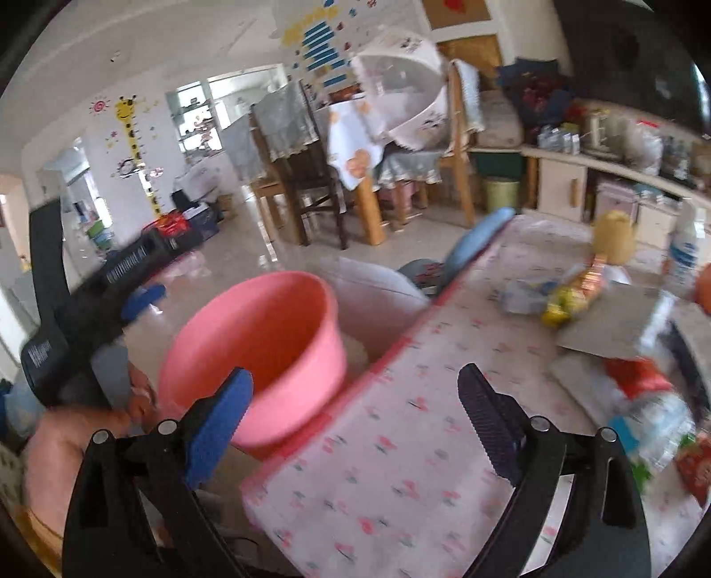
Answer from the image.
I want to know how far the spot at pixel (544, 130) is from the camera. No need to be exact.
I'd estimate 878 mm.
I want to know how far the spot at pixel (158, 204) is from the camera. No need to be exact.
I'd estimate 2325 mm.
I want to know how far the spot at pixel (263, 399) is from the camera. No need to be exact.
I'd estimate 180 mm.
I want to know how far the spot at pixel (425, 492) is from the camera. No need to be exact.
I'd estimate 149 mm.
I want to know how far the spot at pixel (437, 488) is from the camera. No need to be exact.
I'd estimate 149 mm.
I want to know how far the spot at pixel (248, 208) is from the camera. No need to be exact.
I'd estimate 3189 mm.
What distance separates the spot at pixel (369, 124) from the spot at pixel (248, 208)? No need to be exact.
Roughly 2597 mm.
